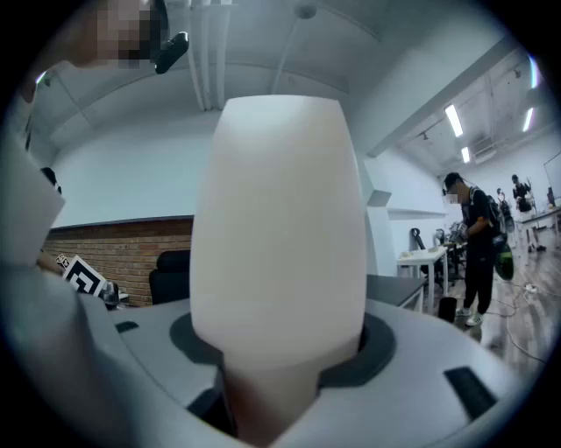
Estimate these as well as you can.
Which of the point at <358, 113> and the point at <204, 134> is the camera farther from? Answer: the point at <358, 113>
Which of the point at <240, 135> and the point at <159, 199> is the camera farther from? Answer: the point at <159, 199>
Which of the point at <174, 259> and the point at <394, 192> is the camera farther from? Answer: the point at <394, 192>
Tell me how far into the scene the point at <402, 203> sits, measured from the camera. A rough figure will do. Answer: approximately 68 inches
